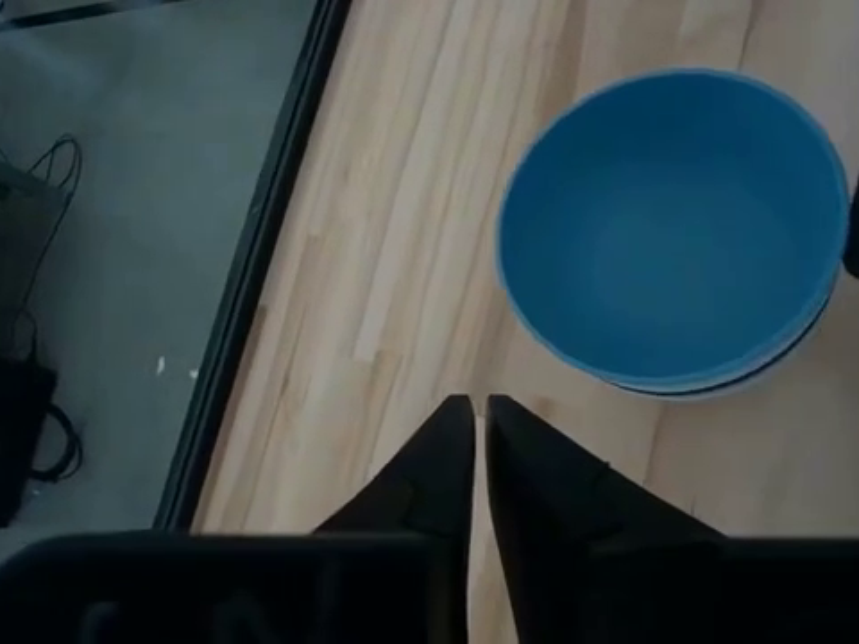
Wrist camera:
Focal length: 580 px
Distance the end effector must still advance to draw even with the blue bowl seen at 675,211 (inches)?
about 6.6in
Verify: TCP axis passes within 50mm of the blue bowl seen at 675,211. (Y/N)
N
